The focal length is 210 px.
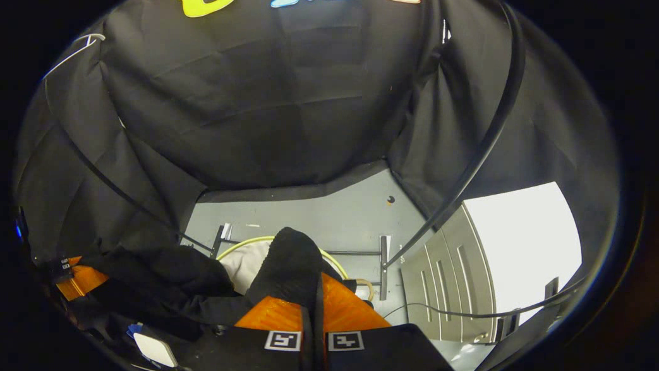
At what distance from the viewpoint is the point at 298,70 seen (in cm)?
63.0

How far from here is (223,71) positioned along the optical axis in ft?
1.875

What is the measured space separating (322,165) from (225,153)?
482 millimetres

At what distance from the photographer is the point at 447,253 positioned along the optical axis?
1.183ft

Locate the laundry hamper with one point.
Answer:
(248, 260)

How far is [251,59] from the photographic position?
565 mm

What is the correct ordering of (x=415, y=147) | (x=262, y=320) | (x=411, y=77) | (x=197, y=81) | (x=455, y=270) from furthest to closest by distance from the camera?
(x=415, y=147) > (x=411, y=77) > (x=197, y=81) > (x=455, y=270) > (x=262, y=320)

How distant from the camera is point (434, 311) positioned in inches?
14.30

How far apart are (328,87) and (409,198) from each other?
72.5 centimetres

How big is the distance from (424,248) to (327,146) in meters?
0.652

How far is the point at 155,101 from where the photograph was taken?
1.778ft

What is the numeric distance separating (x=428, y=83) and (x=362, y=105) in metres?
0.376

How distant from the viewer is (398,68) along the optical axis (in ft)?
2.254

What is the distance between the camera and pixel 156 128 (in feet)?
2.095

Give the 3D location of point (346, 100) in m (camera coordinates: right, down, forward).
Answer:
(0.076, -0.393, 0.761)

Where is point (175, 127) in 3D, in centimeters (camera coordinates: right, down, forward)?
(-68.2, -30.2, 67.6)

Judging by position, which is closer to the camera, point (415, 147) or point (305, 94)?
point (305, 94)
